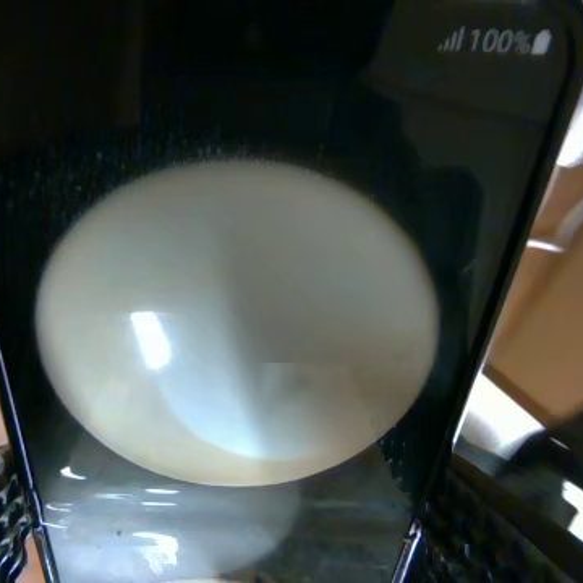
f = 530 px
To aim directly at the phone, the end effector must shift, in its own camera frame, up.
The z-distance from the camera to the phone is 60 mm.
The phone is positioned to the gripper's right.
